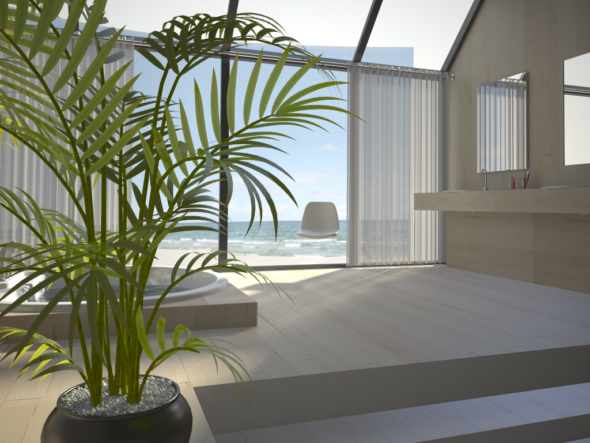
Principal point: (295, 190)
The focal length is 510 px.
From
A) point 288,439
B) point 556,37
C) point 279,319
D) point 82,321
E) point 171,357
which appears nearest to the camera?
point 288,439

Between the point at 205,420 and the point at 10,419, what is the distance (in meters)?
0.57

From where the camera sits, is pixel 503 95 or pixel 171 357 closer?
pixel 171 357

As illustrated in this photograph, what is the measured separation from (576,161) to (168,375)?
11.8 feet

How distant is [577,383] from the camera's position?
2338mm

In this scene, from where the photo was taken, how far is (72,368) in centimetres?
98

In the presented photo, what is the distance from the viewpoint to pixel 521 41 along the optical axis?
464 centimetres

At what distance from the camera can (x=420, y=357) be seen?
2.14m

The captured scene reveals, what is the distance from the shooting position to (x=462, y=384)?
84.0 inches

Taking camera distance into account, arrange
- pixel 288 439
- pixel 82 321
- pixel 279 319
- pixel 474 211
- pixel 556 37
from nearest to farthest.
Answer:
pixel 288 439 → pixel 82 321 → pixel 279 319 → pixel 556 37 → pixel 474 211

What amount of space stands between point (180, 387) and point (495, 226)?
12.2 ft

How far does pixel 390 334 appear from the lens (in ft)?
8.33

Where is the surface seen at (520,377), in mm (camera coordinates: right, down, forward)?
(988, 817, 2234)

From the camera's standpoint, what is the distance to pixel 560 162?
4.20 m

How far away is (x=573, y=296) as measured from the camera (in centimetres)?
368

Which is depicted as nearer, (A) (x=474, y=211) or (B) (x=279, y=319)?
(B) (x=279, y=319)

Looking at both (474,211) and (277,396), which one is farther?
(474,211)

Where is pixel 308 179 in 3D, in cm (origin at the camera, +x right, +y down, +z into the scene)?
(41, -34, 1551)

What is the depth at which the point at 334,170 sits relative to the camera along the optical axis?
51.1 feet

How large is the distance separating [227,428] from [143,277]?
104 cm

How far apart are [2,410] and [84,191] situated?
3.32 ft

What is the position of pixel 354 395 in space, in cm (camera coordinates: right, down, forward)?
(23, 79, 197)

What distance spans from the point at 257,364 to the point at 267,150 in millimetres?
13519
